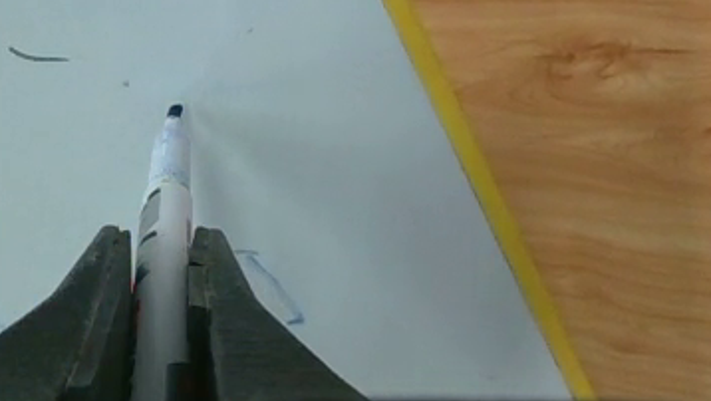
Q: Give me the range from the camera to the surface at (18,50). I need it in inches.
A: 7.1 inches
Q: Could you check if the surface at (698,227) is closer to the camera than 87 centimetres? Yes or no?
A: yes
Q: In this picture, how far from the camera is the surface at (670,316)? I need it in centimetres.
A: 35.0 centimetres
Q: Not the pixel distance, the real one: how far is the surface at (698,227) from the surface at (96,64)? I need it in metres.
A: 0.259 metres
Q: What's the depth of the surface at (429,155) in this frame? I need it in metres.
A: 0.205 metres
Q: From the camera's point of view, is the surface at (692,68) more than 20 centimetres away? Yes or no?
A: yes
